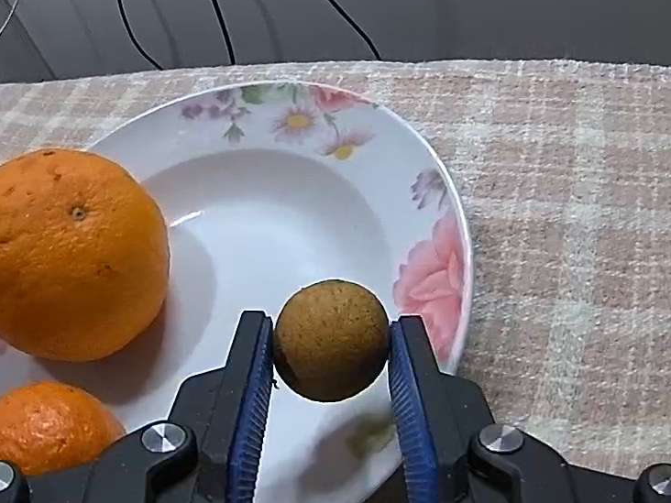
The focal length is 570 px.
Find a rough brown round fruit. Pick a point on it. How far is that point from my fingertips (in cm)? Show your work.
Where the fingertips would meet: at (330, 344), depth ≈ 12.9 cm
Rough brown round fruit: at (333, 353), depth ≈ 11.1 cm
Forward = object depth - fingertip depth = 11.1 - 12.9 = -1.8 cm
Right of the fingertips ≈ 0.0 cm
Down from the fingertips ≈ -0.3 cm
Distance = √(forward² + right² + down²) = √((-1.8)² + 0.0² + (-0.3)²) = 1.8 cm
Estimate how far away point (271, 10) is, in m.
0.489
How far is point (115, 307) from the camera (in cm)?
15.8
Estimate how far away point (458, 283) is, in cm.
13.9
